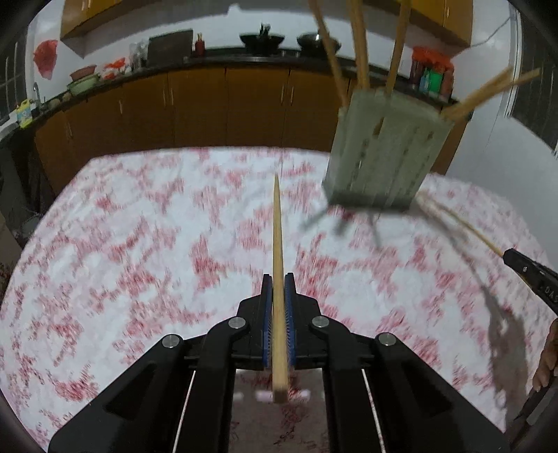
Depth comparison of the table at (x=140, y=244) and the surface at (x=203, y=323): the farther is the table at (x=140, y=244).
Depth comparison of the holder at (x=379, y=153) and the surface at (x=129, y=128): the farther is the surface at (x=129, y=128).
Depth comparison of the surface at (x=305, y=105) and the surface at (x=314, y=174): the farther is the surface at (x=305, y=105).
